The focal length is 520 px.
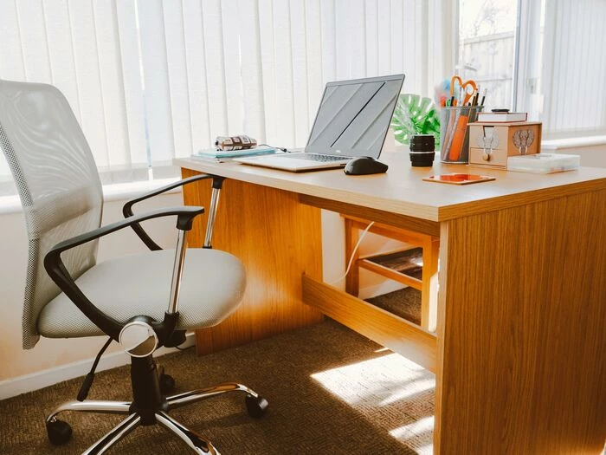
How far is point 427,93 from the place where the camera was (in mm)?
2703

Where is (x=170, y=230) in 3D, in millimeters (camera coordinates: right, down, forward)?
(-524, 10, 2053)

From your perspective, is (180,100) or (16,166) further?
(180,100)

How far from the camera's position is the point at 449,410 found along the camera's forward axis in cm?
101

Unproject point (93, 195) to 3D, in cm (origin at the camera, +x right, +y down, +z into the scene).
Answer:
(-58, -9, 144)

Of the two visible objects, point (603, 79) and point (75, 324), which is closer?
point (75, 324)

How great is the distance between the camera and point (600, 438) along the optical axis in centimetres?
137

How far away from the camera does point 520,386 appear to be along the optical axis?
1.11 m

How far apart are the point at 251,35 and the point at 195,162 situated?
70 cm

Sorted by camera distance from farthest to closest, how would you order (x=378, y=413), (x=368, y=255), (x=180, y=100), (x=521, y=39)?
(x=521, y=39)
(x=368, y=255)
(x=180, y=100)
(x=378, y=413)

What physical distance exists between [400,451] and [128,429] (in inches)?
29.6

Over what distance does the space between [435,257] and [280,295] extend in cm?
67

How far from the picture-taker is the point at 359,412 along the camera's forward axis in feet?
5.49

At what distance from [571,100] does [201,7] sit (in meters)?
2.59

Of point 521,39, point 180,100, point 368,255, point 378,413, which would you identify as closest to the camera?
point 378,413

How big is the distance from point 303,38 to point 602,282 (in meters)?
1.59

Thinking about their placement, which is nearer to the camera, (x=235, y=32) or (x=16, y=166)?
(x=16, y=166)

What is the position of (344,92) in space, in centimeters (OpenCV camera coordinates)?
(14, -46, 175)

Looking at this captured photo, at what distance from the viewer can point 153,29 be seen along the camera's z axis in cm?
192

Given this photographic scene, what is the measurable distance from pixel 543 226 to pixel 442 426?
448 mm

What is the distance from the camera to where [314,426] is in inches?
62.8

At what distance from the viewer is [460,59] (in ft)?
9.33

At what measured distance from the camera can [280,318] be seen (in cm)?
226
